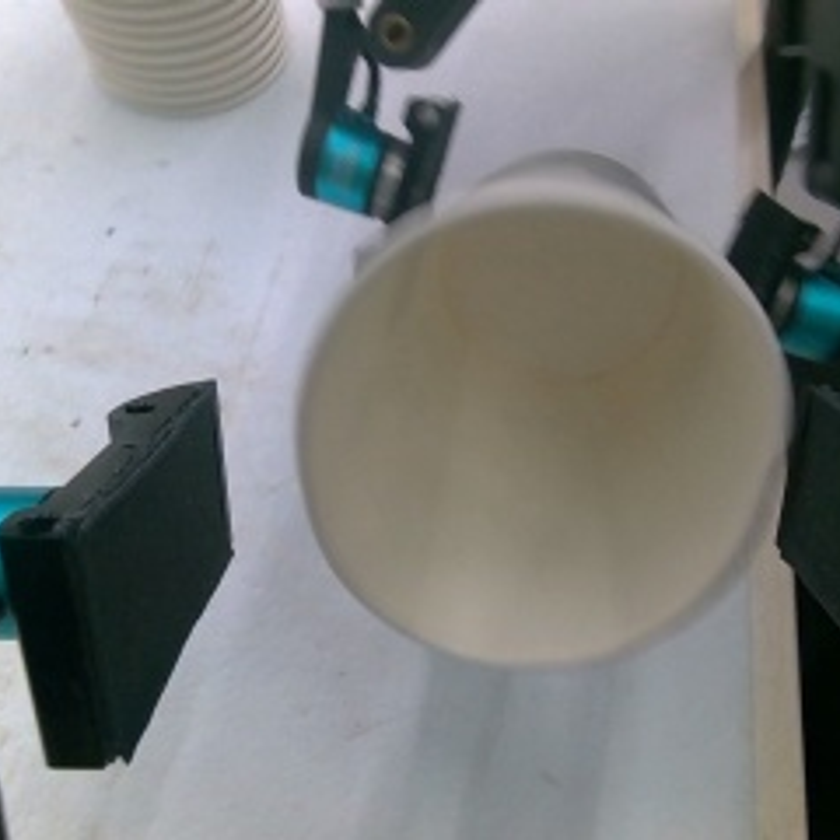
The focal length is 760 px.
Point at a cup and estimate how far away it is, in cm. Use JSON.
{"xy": [187, 57], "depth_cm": 24.5}
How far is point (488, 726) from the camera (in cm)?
17.3
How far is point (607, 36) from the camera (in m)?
0.288
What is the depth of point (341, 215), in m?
0.244
